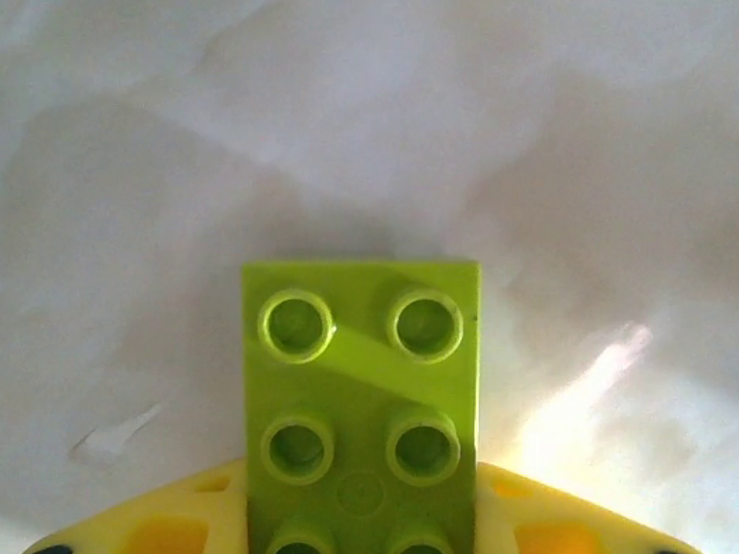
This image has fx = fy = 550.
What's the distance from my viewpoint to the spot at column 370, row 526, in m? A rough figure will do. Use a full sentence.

The estimated depth of the spot at column 370, row 526 from the camera is 0.07 m.

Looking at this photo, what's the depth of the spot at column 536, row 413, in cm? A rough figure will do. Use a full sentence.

The spot at column 536, row 413 lies at roughly 10 cm from the camera.

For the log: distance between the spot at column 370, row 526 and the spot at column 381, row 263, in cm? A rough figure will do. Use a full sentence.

The segment joining the spot at column 370, row 526 and the spot at column 381, row 263 has a length of 4 cm.

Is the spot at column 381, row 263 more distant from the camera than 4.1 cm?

Yes

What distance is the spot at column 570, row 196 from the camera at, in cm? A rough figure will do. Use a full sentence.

Along the camera's viewing axis, the spot at column 570, row 196 is 9 cm out.

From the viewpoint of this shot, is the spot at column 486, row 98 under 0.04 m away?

No

